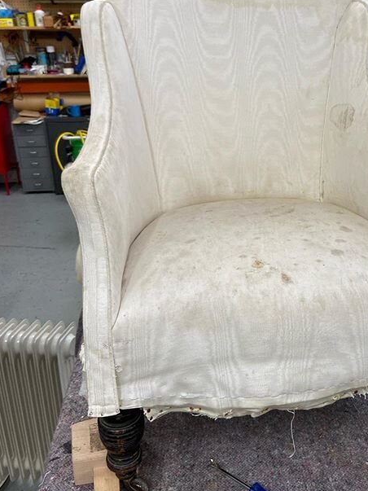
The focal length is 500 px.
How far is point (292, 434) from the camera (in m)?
1.003
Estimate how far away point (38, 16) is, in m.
3.389
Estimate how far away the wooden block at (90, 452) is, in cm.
87.7
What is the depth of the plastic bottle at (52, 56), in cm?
360.2
